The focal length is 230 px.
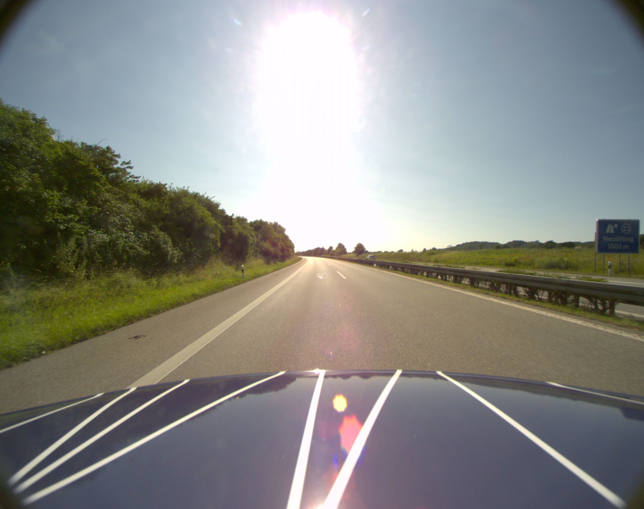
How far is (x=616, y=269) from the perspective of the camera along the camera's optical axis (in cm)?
1728

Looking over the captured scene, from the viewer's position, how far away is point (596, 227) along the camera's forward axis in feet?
54.3

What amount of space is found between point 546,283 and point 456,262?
34.8 meters

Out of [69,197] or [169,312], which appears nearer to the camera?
[169,312]

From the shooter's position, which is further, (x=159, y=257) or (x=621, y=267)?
(x=621, y=267)

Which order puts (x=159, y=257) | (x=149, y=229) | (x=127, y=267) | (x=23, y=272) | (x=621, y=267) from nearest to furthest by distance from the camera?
(x=23, y=272), (x=127, y=267), (x=159, y=257), (x=149, y=229), (x=621, y=267)

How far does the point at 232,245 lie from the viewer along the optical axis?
25692 millimetres

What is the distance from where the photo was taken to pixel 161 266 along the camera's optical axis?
41.1 ft

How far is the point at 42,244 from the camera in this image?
322 inches

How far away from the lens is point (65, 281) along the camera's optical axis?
8.43 meters

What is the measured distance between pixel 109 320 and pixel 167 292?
6.51 meters

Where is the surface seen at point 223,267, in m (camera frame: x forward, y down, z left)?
(21.21, 0.95, 9.33)

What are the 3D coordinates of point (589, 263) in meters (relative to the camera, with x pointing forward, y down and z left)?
(19.94, 0.55, -23.48)

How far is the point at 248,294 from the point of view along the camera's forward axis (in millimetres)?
9914

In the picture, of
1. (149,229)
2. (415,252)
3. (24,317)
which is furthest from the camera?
(415,252)

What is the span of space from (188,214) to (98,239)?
287 inches

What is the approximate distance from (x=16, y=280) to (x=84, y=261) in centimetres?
237

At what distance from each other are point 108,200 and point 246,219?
98.8 ft

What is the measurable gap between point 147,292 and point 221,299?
448 cm

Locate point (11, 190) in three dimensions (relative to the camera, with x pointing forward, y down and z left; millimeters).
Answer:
(6822, -2004, 9395)

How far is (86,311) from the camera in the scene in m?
7.64

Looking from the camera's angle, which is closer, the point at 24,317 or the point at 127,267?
the point at 24,317

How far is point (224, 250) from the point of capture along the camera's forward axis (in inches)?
960
